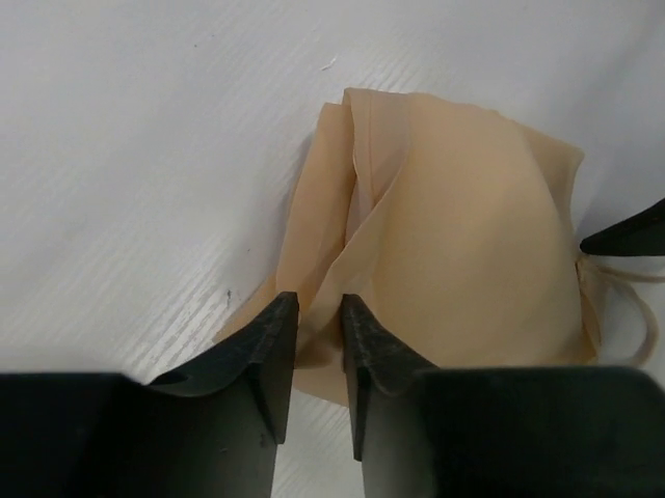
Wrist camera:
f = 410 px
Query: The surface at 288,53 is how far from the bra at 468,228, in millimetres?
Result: 118 millimetres
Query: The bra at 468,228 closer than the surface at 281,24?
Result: yes
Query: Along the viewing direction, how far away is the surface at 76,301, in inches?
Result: 7.0 inches
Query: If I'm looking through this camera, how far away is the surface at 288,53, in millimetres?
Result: 190 millimetres
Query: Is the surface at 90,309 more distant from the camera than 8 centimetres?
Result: yes
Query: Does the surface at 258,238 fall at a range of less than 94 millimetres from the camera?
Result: no
